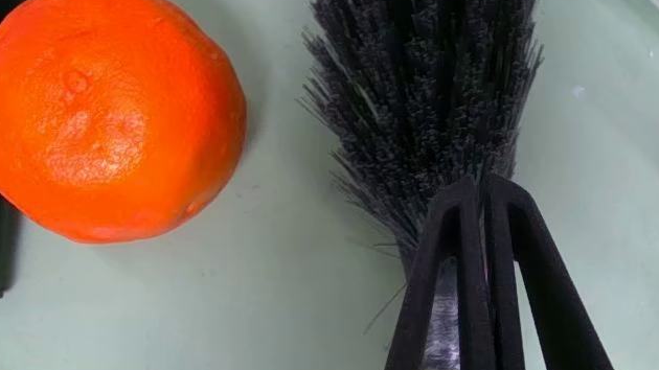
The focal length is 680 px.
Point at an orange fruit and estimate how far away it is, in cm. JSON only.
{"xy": [106, 118], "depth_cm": 16.7}
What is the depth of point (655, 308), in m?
0.243
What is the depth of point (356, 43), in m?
0.169
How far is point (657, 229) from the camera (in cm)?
24.5
